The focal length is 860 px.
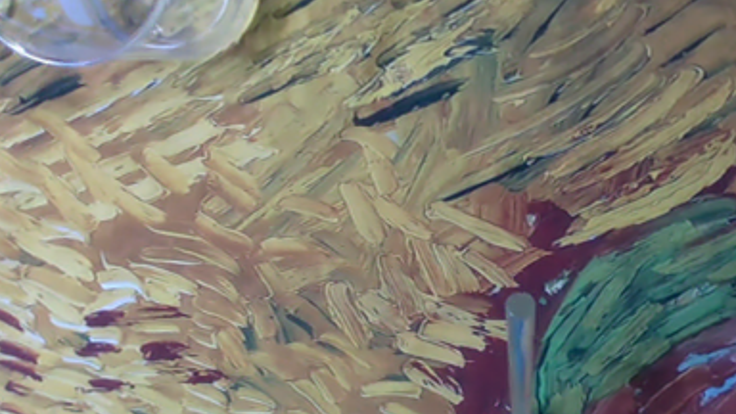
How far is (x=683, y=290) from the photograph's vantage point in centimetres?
45.7

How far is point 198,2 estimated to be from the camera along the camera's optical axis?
0.471 meters

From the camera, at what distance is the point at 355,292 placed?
0.493m

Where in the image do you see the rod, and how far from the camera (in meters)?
(520,367), 0.474 meters

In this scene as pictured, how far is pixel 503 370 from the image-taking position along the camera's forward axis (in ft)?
1.586

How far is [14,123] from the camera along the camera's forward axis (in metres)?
0.514

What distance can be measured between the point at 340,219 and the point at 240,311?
0.081m

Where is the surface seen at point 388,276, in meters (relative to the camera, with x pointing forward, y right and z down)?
(0.487, 0.011, 0.039)

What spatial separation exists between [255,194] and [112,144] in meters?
0.084

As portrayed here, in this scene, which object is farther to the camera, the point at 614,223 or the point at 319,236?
the point at 319,236

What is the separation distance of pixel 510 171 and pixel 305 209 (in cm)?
11.6

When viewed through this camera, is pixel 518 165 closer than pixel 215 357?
Yes

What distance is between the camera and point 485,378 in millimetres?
486

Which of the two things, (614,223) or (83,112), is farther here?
(83,112)

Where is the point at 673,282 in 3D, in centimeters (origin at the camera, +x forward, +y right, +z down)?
(45.7, 16.7, 4.1)

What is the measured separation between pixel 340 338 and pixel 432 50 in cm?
17.0

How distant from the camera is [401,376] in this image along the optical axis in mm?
496

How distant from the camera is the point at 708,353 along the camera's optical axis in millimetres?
459
